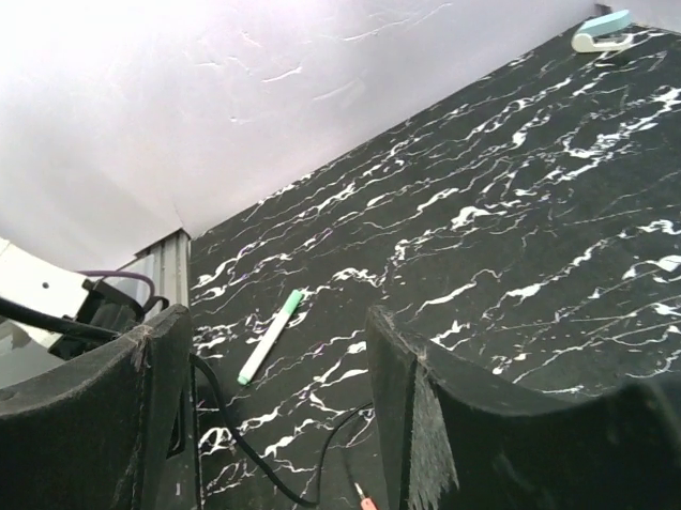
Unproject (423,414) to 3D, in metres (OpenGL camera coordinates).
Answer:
(0.015, -0.029, -0.085)

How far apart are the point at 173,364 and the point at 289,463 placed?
0.314 meters

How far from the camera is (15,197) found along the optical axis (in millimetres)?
641

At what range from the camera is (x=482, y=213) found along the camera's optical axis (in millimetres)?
523

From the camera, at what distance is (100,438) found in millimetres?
76

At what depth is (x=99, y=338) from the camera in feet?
1.400

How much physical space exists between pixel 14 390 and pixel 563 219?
0.486m

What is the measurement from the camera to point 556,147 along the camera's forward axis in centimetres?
55.1

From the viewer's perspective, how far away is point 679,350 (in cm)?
35.0

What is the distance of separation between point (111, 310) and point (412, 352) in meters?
0.426

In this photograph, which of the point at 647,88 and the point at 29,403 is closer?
the point at 29,403

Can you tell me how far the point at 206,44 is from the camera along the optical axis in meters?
0.607

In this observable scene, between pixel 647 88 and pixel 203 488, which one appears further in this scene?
pixel 647 88

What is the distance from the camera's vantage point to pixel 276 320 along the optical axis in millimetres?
513

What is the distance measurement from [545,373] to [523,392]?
32.8 centimetres

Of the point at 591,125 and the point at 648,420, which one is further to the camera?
the point at 591,125

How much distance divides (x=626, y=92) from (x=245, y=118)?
1.597 ft

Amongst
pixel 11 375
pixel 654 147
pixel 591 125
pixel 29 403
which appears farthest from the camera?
pixel 11 375

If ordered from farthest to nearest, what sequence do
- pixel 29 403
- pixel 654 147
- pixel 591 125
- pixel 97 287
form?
pixel 591 125, pixel 654 147, pixel 97 287, pixel 29 403

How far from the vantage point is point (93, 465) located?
0.242 feet

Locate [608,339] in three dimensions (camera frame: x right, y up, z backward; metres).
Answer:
(0.205, -0.065, -0.374)

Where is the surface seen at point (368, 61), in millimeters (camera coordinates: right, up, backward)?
(40, 285, -689)

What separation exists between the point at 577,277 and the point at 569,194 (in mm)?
112
